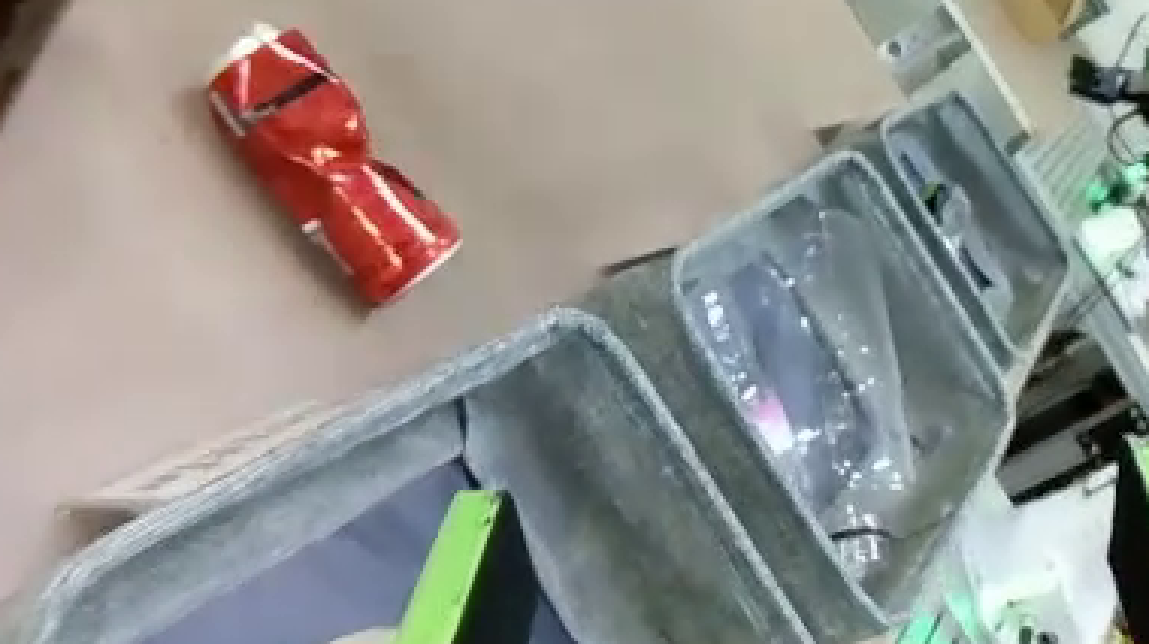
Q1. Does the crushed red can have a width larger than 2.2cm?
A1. yes

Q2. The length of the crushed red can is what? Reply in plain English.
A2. It's about 13.0cm long.

